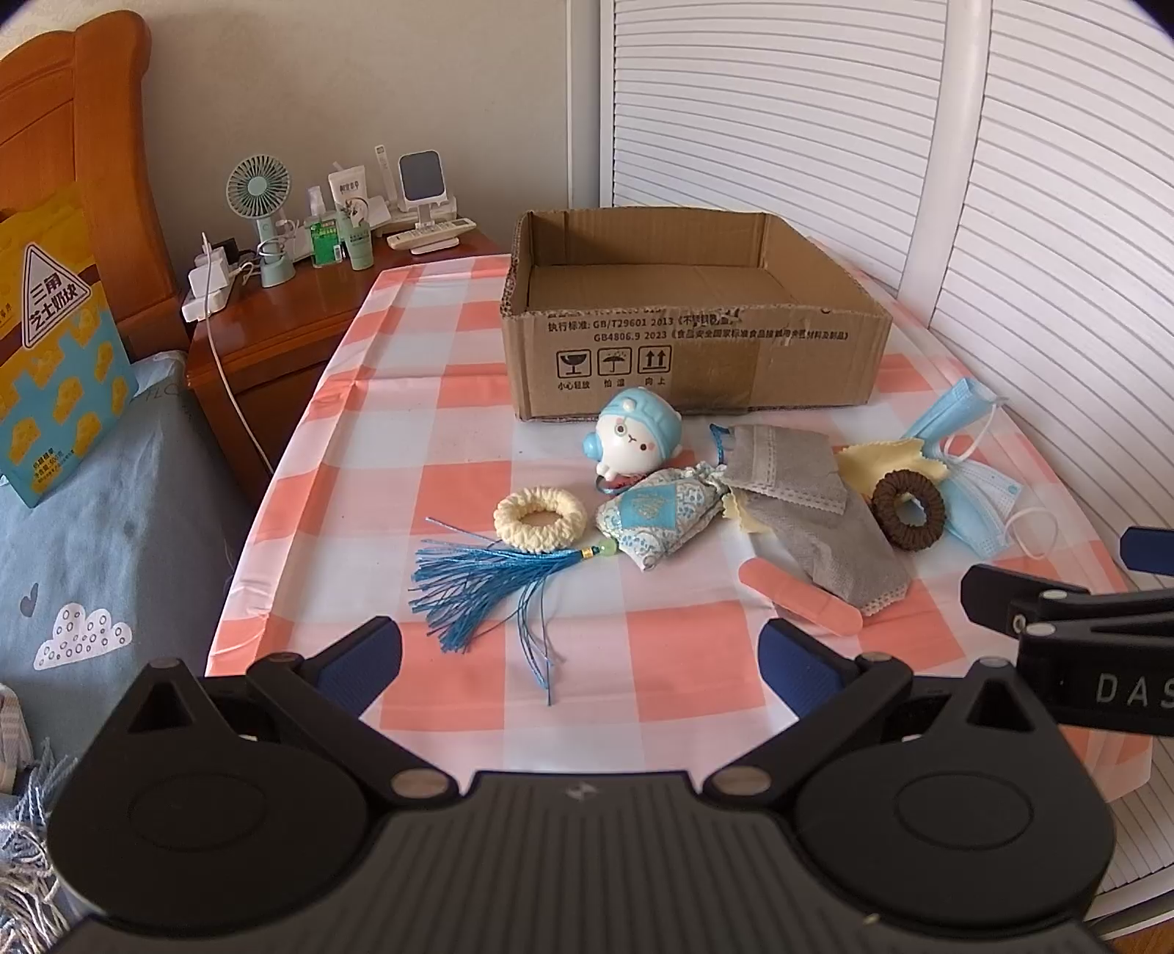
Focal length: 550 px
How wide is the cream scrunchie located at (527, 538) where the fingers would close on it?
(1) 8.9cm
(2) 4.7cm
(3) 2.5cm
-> 2
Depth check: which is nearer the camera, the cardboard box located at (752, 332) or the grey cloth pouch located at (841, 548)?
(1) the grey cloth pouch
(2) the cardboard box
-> 1
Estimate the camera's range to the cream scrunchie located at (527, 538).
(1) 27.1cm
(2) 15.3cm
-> 1
